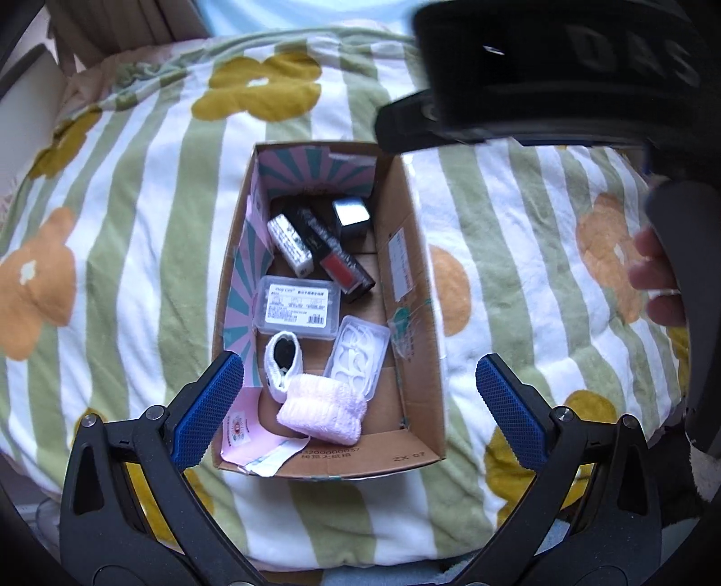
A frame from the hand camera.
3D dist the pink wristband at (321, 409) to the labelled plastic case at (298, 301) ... 0.123 m
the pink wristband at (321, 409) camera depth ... 0.227 m
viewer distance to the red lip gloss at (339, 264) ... 0.314 m
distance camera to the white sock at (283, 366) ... 0.271 m
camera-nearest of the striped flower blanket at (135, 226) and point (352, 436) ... point (352, 436)
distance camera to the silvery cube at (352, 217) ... 0.342 m
